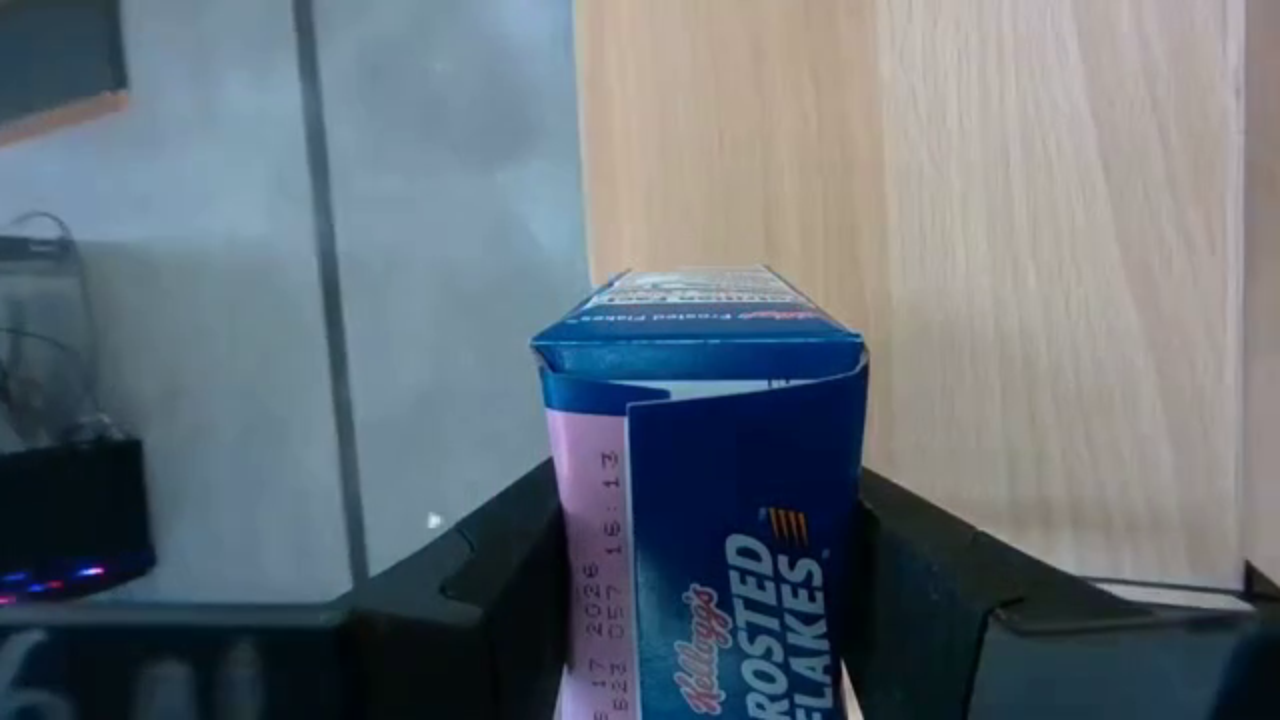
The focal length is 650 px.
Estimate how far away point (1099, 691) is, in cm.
4.5
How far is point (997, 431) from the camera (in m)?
0.194
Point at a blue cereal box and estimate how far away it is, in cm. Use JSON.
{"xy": [705, 373], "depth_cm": 7.2}
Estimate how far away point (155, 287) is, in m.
2.031
